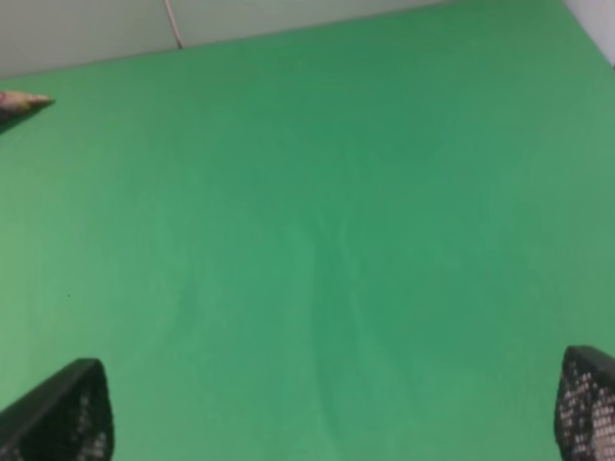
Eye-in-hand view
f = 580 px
What depth does the camera see the spot at pixel (474,363) at?
I'd say 362 mm.
Work out how far the spot at pixel (397,77) is from the spot at pixel (112,143).
Approximately 281 mm.
1000 mm — is the spot at pixel (112,143) closer than that to the camera?
Yes
How far back from the lens is the spot at pixel (550,434)?
Close to 329 mm.
Say the depth of the spot at pixel (191,306).
It's 416 mm away.
Camera distance of the spot at pixel (454,116)?
Somewhere near 521 mm.
